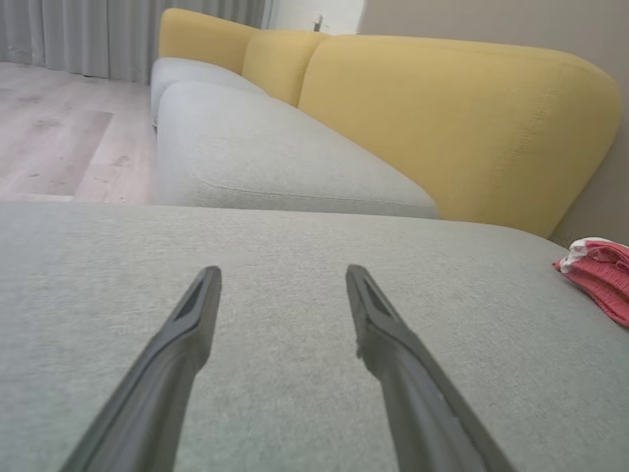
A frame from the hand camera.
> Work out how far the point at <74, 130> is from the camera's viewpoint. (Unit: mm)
1436 millimeters
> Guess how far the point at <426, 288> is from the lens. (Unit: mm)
284 millimeters
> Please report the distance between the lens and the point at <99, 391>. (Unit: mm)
129 millimeters
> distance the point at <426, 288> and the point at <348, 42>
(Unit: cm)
124 centimeters
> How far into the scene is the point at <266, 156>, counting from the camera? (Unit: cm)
60 centimeters
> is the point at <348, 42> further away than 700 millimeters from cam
yes
